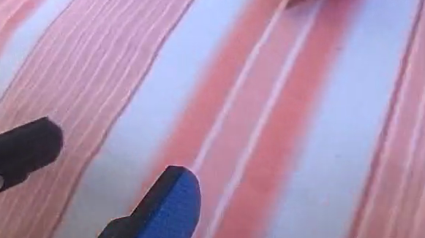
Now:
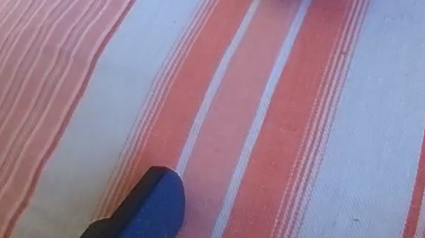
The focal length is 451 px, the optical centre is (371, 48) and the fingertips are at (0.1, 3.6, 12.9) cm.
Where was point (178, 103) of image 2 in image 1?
[205, 105]
